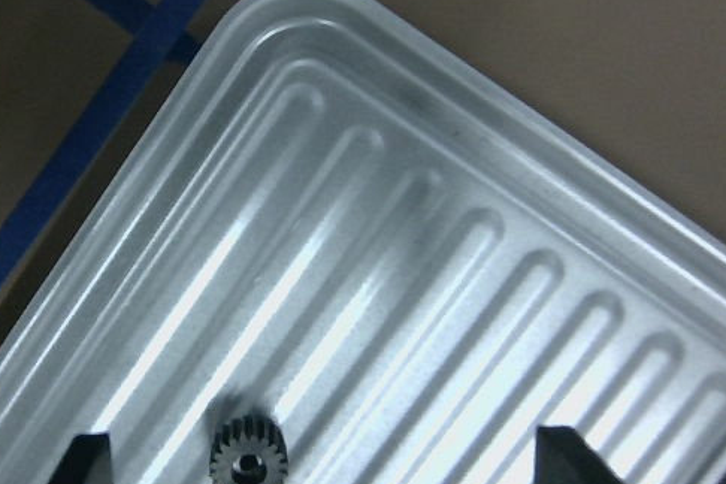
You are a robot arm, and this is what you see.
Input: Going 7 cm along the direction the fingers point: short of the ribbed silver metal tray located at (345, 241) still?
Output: no
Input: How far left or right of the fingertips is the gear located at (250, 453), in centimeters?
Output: left: 1.6 cm
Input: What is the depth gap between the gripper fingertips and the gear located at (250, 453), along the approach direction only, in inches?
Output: 0.9 in
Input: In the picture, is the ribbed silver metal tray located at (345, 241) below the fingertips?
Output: no
